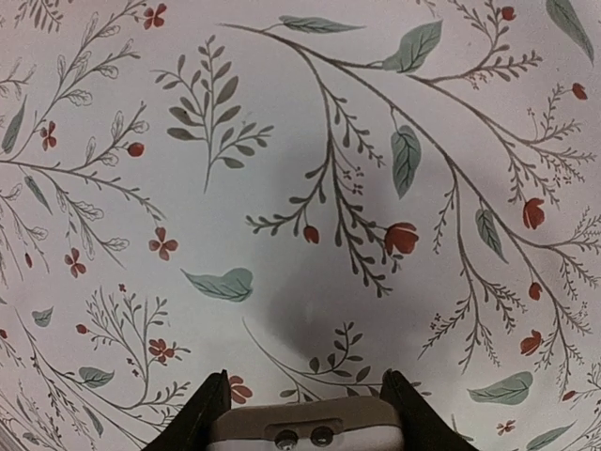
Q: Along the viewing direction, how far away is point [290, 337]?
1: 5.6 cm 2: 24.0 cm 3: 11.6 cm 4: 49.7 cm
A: 3
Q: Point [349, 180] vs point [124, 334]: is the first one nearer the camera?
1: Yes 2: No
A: 1
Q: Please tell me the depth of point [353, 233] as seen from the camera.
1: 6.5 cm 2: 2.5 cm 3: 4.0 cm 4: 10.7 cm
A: 4
